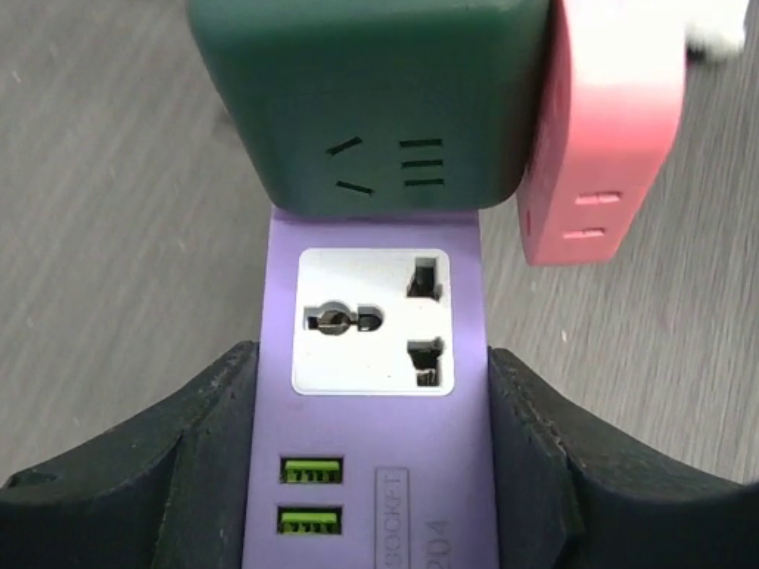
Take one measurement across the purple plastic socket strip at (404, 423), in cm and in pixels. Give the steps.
True span ≈ 4.7 cm
Edges: (255, 423), (488, 423)
Span in the image = 488 - 255 = 233 px
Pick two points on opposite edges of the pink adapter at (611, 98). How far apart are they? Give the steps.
True span ≈ 2.0 cm
Edges: (545, 91), (679, 106)
Span in the image = √((679 - 545)² + (106 - 91)²) = 135 px
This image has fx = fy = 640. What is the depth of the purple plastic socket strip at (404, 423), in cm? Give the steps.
Depth = focal length · true span / span in the image = 640 · 4.7 / 233 = 12.9 cm
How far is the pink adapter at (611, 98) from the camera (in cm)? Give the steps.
Depth = focal length · true span / span in the image = 640 · 2.0 / 135 = 9.5 cm
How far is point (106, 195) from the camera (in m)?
0.273
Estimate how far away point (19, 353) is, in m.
0.247
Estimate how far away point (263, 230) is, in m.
0.270
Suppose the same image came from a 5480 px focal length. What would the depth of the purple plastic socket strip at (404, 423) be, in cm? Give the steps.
Depth = focal length · true span / span in the image = 5480 · 4.7 / 233 = 110.5 cm
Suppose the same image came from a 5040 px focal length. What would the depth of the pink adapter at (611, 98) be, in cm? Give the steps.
Depth = focal length · true span / span in the image = 5040 · 2.0 / 135 = 74.7 cm
